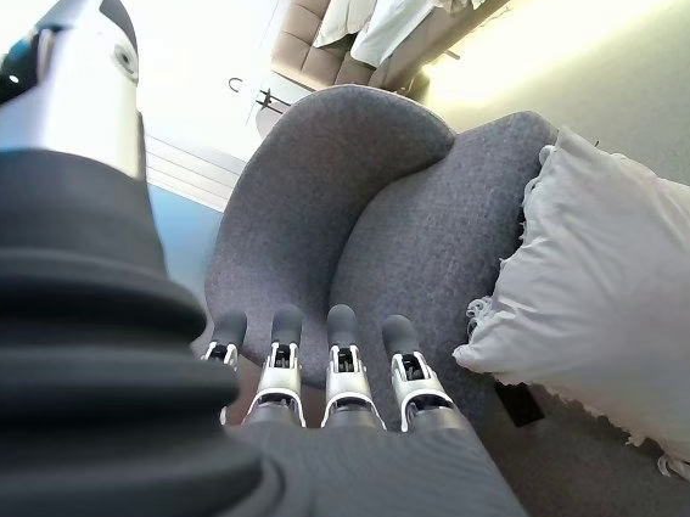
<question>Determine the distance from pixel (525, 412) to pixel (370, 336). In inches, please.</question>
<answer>~15.9 inches</answer>
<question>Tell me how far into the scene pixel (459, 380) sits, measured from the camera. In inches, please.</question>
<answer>~24.7 inches</answer>
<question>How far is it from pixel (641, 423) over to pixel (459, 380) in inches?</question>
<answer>~10.6 inches</answer>
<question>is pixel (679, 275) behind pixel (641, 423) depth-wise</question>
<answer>no</answer>
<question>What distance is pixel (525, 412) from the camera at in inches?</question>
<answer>~32.9 inches</answer>
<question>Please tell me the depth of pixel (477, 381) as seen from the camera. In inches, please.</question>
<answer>~25.4 inches</answer>
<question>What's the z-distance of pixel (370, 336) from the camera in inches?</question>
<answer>~28.4 inches</answer>
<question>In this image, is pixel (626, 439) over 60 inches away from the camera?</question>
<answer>no</answer>
